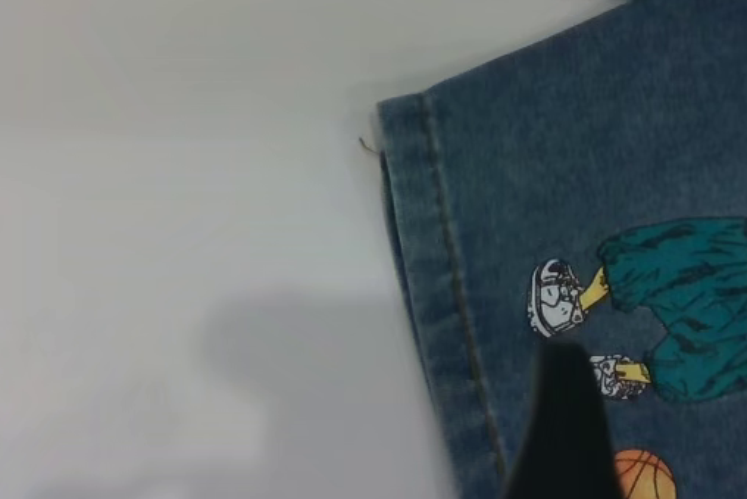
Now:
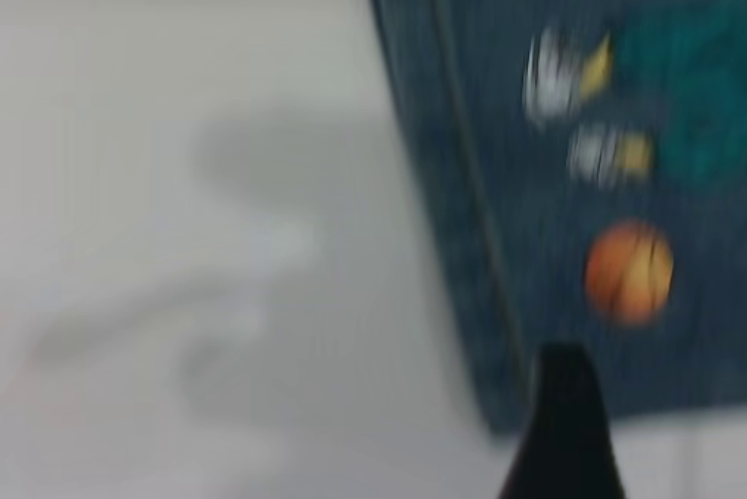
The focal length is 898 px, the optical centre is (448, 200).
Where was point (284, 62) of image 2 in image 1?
[307, 285]
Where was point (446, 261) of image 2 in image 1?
[457, 476]
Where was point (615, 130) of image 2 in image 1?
[615, 346]
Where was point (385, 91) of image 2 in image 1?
[400, 311]
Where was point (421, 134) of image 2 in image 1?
[433, 351]
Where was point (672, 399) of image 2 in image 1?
out of view
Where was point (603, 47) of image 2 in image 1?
[600, 269]
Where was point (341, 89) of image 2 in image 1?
[359, 309]
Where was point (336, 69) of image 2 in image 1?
[354, 291]
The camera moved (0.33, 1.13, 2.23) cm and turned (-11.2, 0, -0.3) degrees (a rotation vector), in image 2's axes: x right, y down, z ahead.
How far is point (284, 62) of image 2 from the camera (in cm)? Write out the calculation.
Match in image 1: (307, 285)
Lens distortion: small
Without the rotation = (307, 285) rotated by (11.2, 0, 0.3) degrees = (307, 108)
Disparity in y = 108 − 62 = 46 px
Pixels from centre = 108 − 200 = -92 px
Depth = (focal length × move down − pixels from centre × move ahead) ÷ disparity = (898 × 1.13 − (-92) × 2.23) ÷ 46 = (1014.74 − (-205.16)) ÷ 46 = 1219.9 ÷ 46 = 26.5 cm
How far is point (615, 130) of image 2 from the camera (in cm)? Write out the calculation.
Match in image 1: (615, 346)
Lens distortion: small
Without the rotation = (615, 346) rotated by (11.2, 0, 0.3) degrees = (613, 170)
Disparity in y = 170 − 130 = 40 px
Pixels from centre = 170 − 200 = -30 px
Depth = (focal length × move down − pixels from centre × move ahead) ÷ disparity = (898 × 1.13 − (-30) × 2.23) ÷ 40 = (1014.74 − (-66.9)) ÷ 40 = 1081.64 ÷ 40 = 27.0 cm
